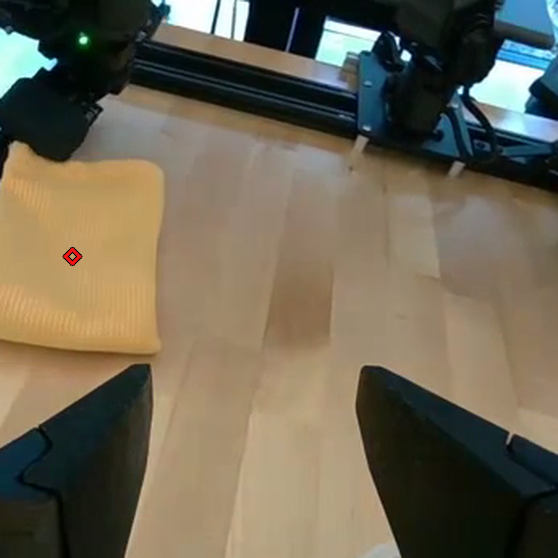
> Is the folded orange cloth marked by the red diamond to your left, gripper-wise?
yes
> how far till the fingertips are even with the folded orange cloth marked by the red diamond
9.9 inches
